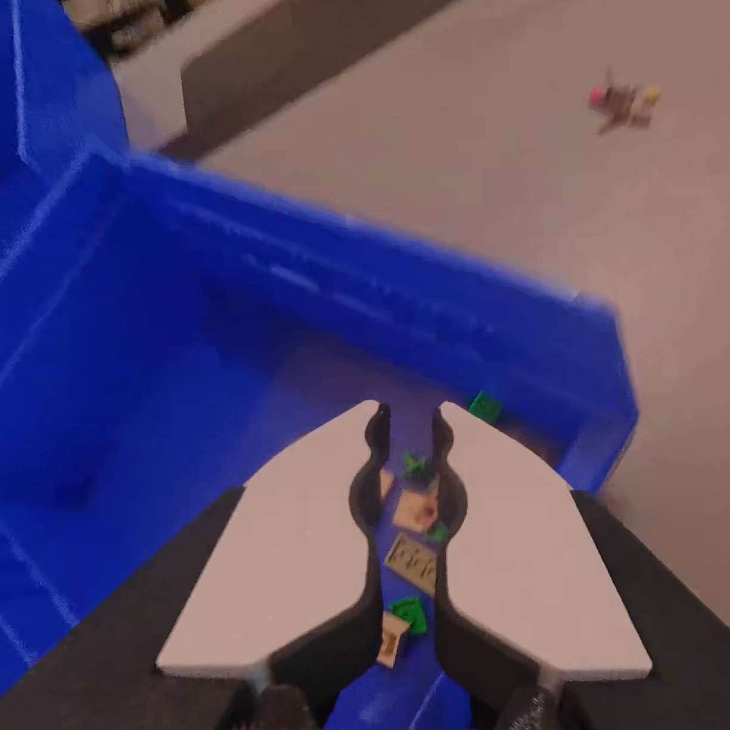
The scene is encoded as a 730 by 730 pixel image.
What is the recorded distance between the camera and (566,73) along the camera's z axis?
0.307 meters

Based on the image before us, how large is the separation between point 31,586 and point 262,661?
24.0cm

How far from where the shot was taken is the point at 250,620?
65mm

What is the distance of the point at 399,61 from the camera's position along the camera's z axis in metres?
0.380

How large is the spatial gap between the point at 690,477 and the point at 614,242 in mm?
124

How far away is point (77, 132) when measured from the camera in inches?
15.61

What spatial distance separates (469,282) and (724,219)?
6.28 inches

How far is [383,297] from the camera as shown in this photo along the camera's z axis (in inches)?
8.13

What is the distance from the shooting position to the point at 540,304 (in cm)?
14.1

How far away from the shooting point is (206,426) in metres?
0.308

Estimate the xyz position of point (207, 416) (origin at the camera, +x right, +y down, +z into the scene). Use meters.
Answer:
(-0.097, 0.036, 0.311)

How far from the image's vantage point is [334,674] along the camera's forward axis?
0.212ft

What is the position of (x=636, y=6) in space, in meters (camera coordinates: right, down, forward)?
(0.161, -0.205, 0.305)

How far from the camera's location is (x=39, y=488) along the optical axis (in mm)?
309

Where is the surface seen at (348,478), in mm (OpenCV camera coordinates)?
(-3, 23, 95)

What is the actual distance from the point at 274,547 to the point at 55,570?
0.792ft
